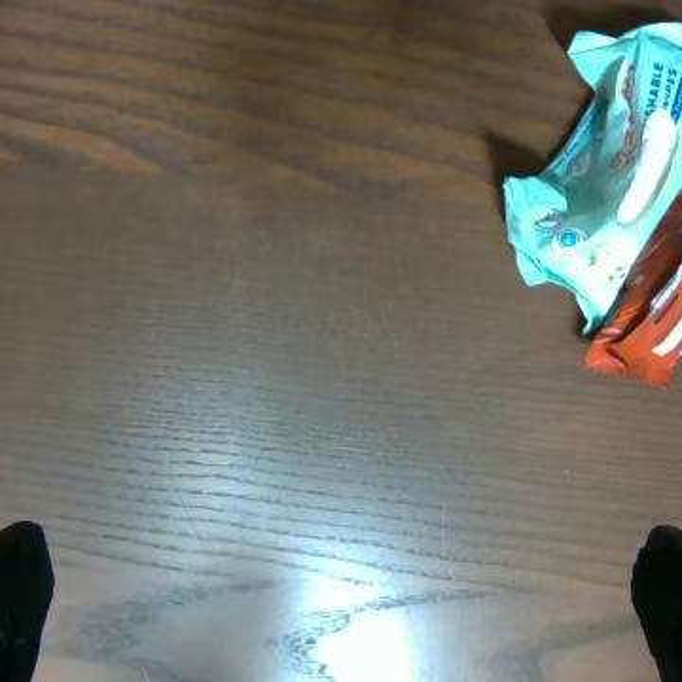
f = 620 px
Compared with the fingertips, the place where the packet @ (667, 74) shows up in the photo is higher.
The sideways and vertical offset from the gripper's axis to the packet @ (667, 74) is 12 centimeters right and 6 centimeters up.
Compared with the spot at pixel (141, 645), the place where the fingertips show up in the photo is higher.
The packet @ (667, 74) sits 22 centimeters from the gripper's fingertips.
